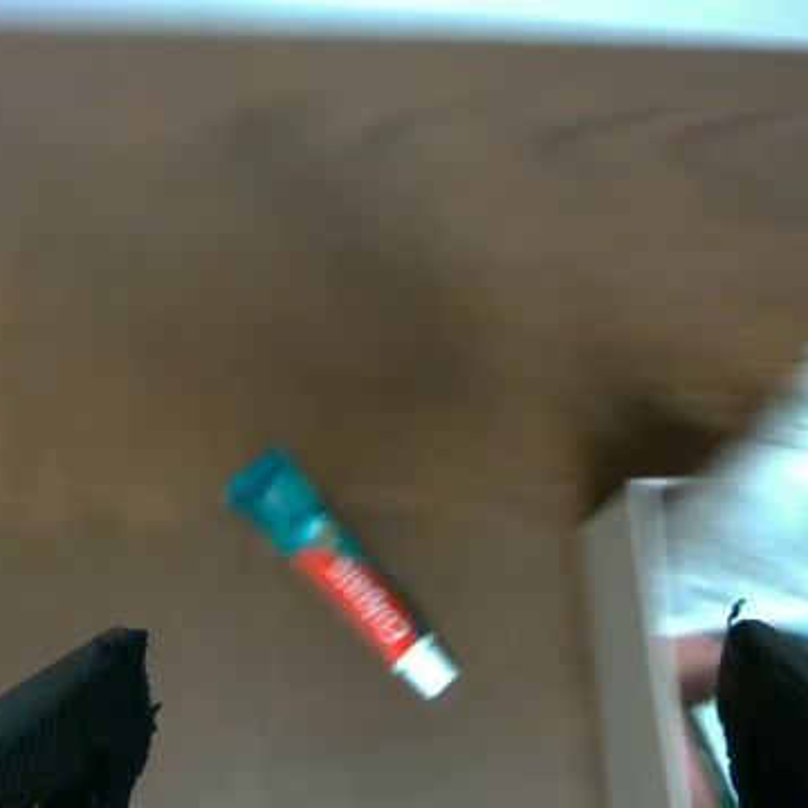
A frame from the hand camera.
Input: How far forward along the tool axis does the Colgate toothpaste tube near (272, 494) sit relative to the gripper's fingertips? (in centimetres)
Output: Roughly 23.6 cm ahead of the tips.
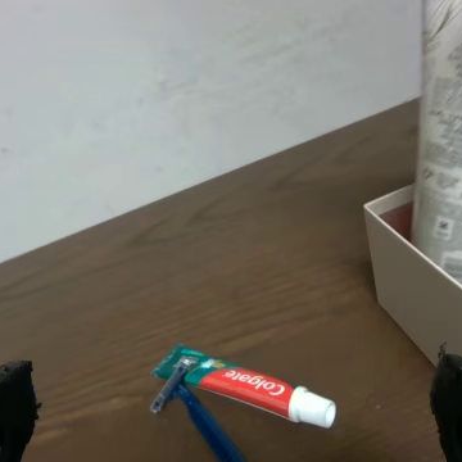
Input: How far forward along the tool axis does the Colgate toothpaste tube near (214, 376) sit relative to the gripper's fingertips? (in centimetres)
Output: Roughly 14.8 cm ahead of the tips.
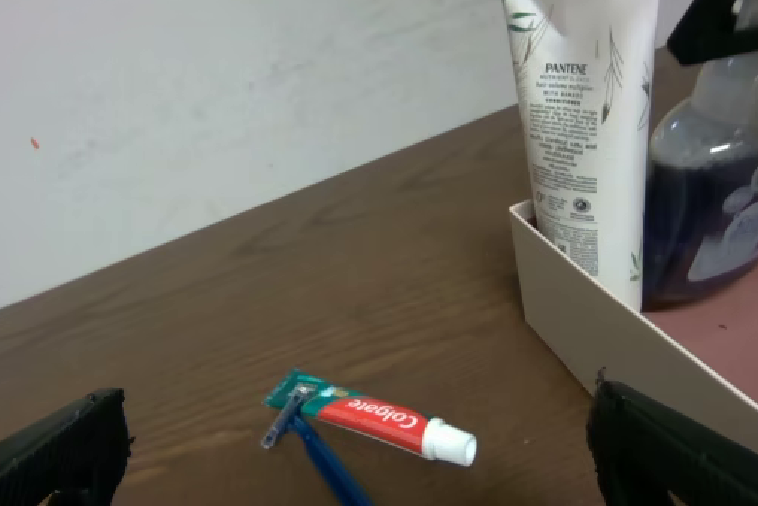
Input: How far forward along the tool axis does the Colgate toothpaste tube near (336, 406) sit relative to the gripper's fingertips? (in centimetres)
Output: Roughly 14.8 cm ahead of the tips.
